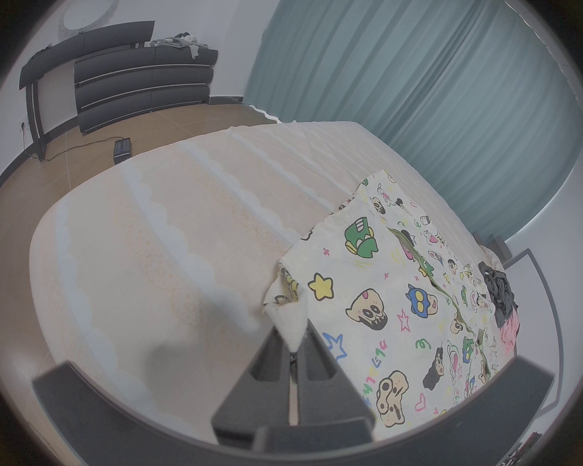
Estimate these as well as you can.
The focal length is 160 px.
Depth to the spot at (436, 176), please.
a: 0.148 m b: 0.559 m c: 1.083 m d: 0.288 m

c

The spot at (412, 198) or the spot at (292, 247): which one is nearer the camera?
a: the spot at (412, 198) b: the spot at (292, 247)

b

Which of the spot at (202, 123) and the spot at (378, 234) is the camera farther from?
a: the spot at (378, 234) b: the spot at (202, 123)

b

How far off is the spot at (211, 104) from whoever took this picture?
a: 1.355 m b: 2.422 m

a

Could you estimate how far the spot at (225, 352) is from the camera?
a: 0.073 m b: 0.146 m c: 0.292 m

a

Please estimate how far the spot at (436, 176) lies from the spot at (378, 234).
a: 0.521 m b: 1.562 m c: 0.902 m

b

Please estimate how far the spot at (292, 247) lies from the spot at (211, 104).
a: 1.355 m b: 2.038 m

b

